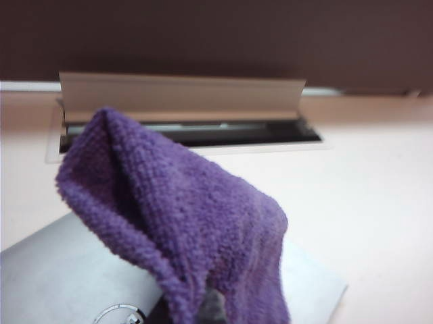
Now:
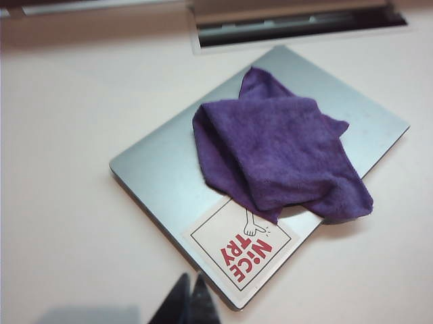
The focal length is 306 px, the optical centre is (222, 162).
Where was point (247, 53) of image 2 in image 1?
hidden
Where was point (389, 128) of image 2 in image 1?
[319, 293]
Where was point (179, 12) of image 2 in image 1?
[44, 105]
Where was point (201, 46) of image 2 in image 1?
[61, 152]
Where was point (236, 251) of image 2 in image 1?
out of view
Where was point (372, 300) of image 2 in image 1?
out of view
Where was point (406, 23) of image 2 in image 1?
[320, 139]
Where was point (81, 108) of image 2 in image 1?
out of view
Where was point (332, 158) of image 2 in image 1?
out of view
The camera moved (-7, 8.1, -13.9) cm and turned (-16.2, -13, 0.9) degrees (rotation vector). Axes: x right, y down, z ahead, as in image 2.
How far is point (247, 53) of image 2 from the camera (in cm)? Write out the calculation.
Same point in image 1: hidden, so can't triangulate
Depth ≈ 51.1 cm
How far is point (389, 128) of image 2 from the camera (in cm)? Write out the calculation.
Same point in image 1: (319, 293)
Lens distortion: small
With the camera's turn undone = (319, 293) rotated by (16.2, 13, -0.9) degrees = (393, 205)
Disparity in y = 205 - 128 = 77 px
Pixels from centre = 205 - 162 = 43 px
Depth = (focal length · move down - pixels from centre · move ahead) / disparity = (306 · 8.1 - 43 · (-13.9)) / 77 = (2478.6 - (-597.7)) / 77 = 3076.3 / 77 = 40.0 cm
